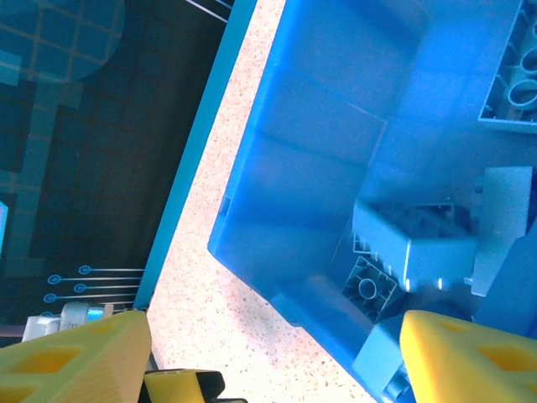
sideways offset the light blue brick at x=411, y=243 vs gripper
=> Right 2.3 inches
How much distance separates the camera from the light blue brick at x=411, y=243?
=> 5.5 inches
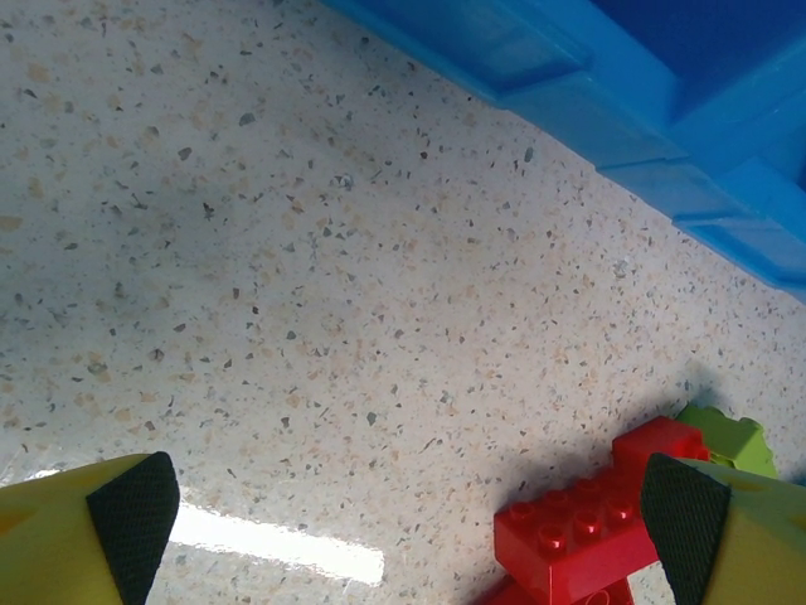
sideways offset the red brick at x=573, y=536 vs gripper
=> Right 2.3 inches
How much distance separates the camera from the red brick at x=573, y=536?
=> 6.8 inches
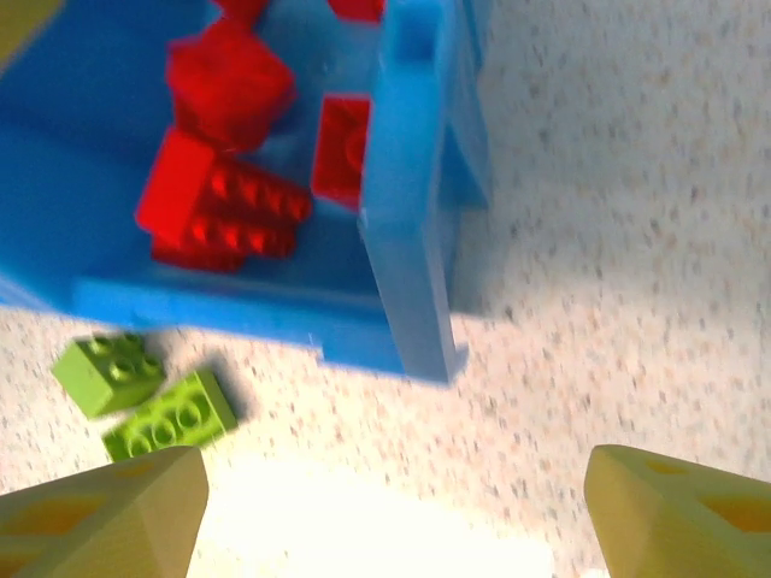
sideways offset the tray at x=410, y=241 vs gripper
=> Right 0.1 inches
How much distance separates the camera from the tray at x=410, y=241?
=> 3.1 inches
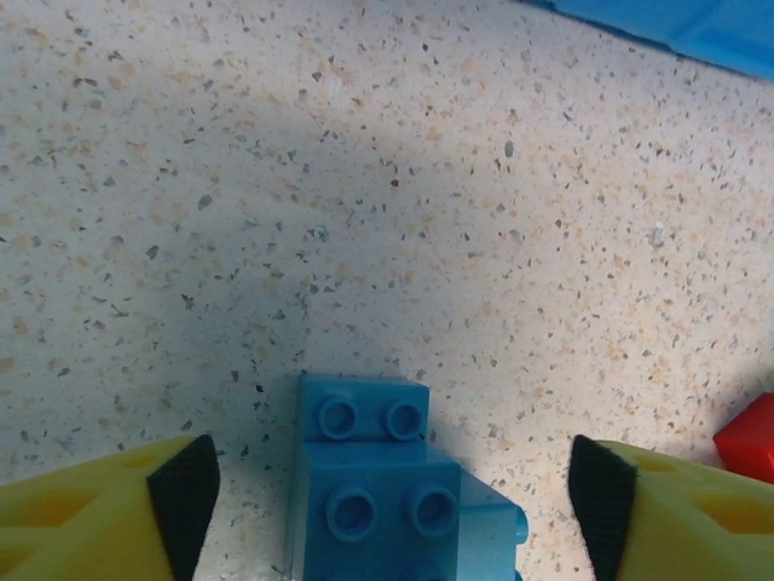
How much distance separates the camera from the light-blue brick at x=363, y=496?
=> 3.8 inches
